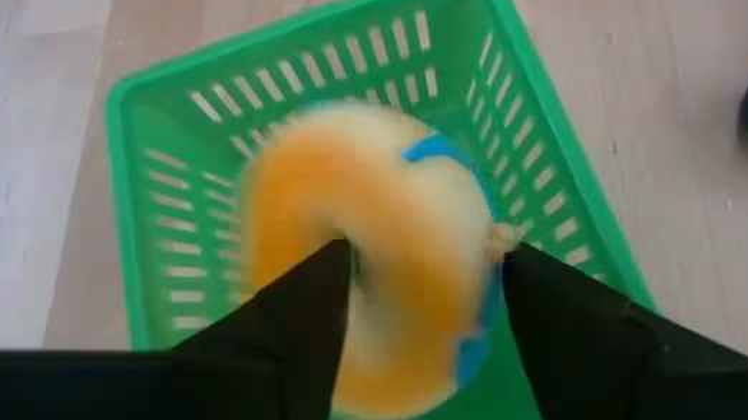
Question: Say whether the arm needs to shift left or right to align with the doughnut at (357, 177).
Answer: left

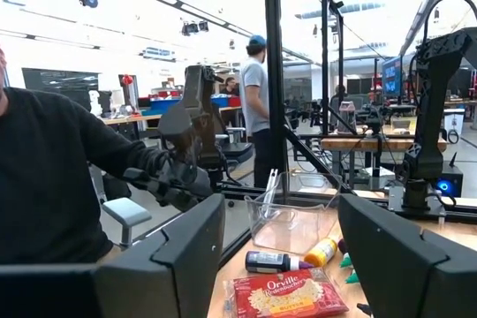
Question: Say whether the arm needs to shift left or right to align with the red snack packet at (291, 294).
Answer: right

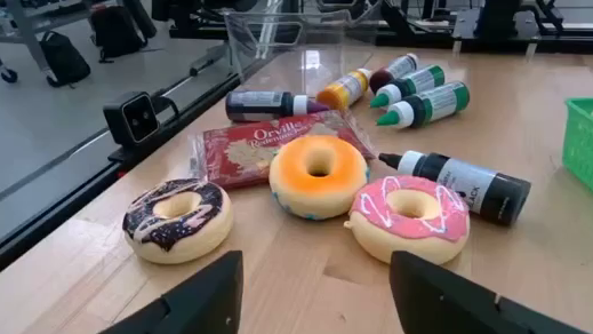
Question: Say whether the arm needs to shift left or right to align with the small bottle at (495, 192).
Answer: right

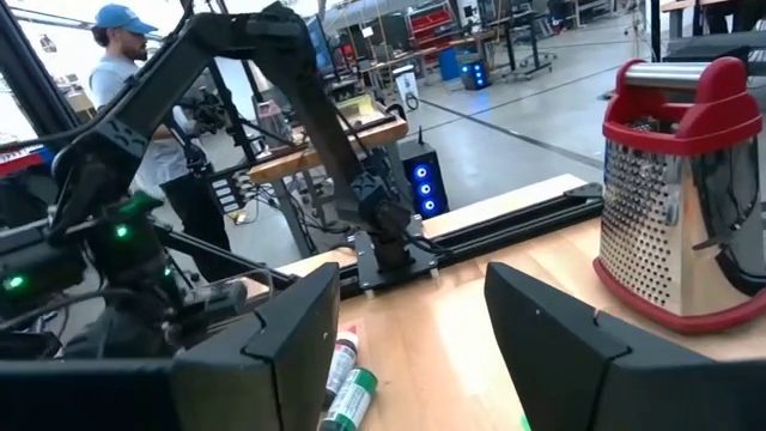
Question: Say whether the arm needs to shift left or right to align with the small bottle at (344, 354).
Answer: left

